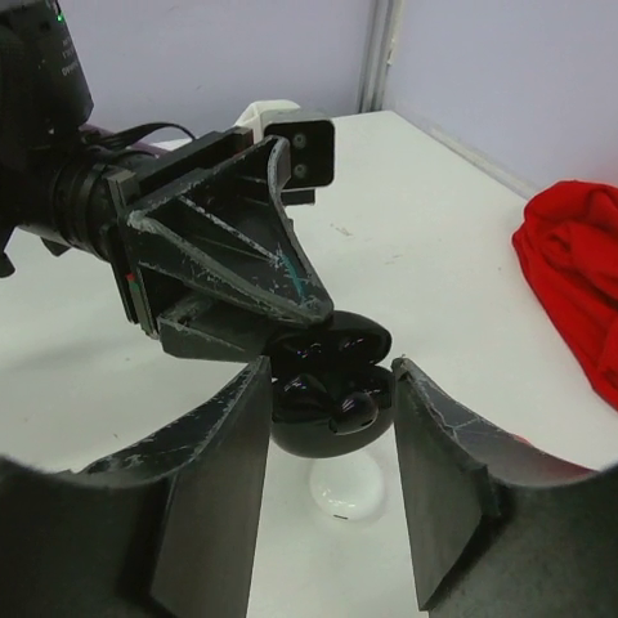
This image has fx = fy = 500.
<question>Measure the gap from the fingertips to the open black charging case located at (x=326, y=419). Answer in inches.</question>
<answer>Approximately 1.0 inches.</answer>
